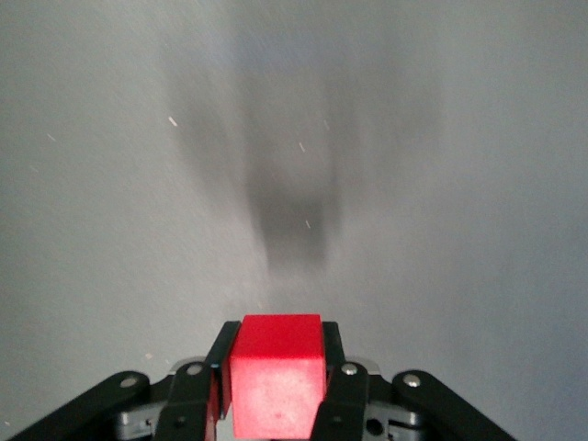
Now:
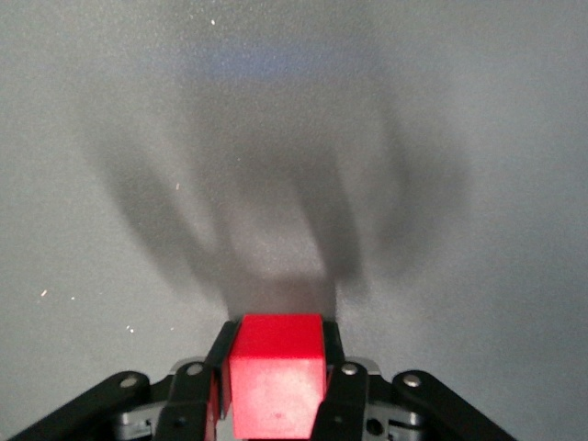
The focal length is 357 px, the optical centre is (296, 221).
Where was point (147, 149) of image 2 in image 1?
[246, 282]
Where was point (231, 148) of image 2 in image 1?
[297, 290]
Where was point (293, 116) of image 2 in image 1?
[337, 278]
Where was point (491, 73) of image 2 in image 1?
[450, 272]
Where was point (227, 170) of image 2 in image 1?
[291, 301]
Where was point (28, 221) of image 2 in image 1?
[155, 312]
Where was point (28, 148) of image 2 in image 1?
[171, 270]
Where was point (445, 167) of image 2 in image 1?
[417, 317]
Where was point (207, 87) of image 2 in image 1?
[291, 255]
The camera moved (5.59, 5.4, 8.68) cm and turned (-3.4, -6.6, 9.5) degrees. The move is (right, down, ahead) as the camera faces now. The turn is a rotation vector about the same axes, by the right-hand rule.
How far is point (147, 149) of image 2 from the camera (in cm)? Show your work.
In image 1: (246, 282)
Lens distortion: small
With the camera's turn undone = (246, 282) rotated by (3.4, 6.6, -9.5) degrees = (296, 264)
Disparity in x = 296 - 147 = 149 px
Pixels from centre = 296 - 296 = 0 px
Depth = (focal length × move right - pixels from centre × move ahead) / disparity = (357 × 5.59 - 0 × 8.68) / 149 = (1995.63 - 0) / 149 = 1995.63 / 149 = 13.4 cm
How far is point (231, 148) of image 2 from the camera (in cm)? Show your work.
In image 1: (297, 290)
Lens distortion: small
With the camera's turn undone = (297, 290) rotated by (3.4, 6.6, -9.5) degrees = (348, 264)
Disparity in x = 348 - 231 = 117 px
Pixels from centre = 348 - 296 = 52 px
Depth = (focal length × move right - pixels from centre × move ahead) / disparity = (357 × 5.59 - 52 × 8.68) / 117 = (1995.63 - 451.36) / 117 = 1544.27 / 117 = 13.2 cm
